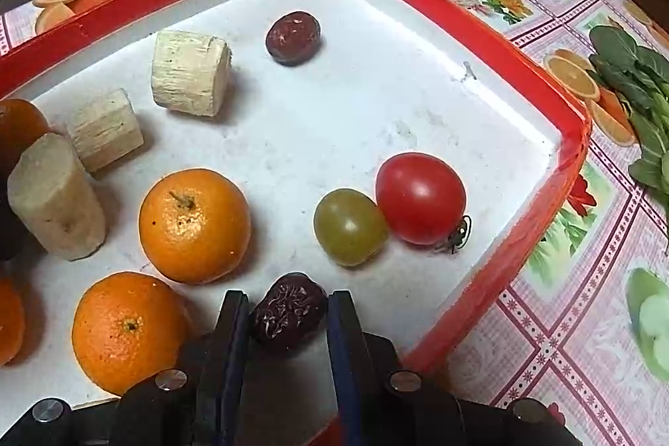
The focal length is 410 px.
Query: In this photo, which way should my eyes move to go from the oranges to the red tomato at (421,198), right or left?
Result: Right.
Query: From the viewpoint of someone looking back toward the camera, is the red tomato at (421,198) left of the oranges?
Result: Yes.
